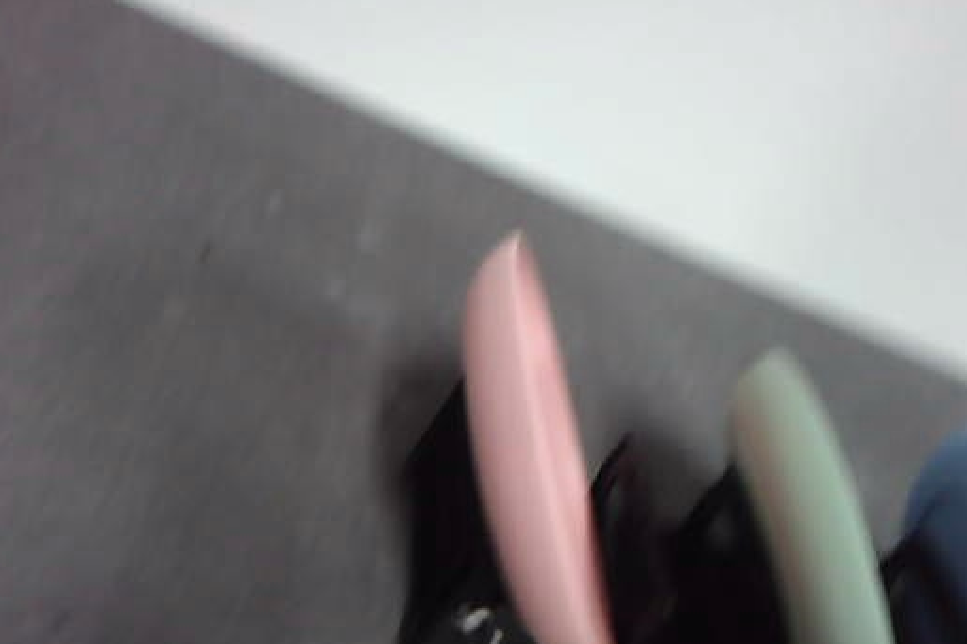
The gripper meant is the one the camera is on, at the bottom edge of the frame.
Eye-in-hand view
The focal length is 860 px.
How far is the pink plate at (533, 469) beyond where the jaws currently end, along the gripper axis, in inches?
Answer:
6.2
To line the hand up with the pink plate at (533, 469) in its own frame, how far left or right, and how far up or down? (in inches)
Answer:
right: 0.6, down: 1.6
